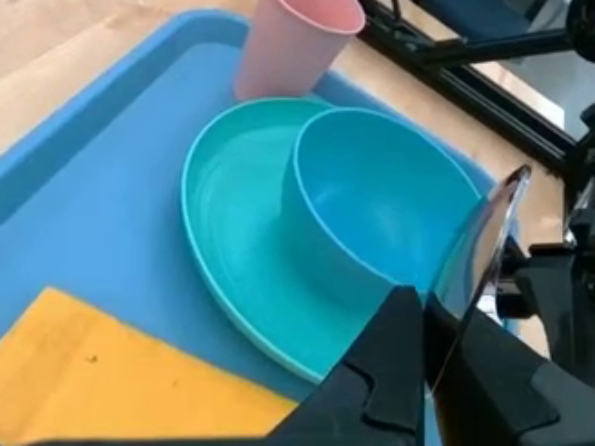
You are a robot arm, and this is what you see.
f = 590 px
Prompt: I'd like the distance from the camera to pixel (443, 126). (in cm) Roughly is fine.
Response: About 63 cm.

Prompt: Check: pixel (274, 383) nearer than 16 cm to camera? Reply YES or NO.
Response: NO.

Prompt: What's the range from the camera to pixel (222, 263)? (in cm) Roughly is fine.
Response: About 38 cm.

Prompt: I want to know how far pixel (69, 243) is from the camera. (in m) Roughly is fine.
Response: About 0.35 m.

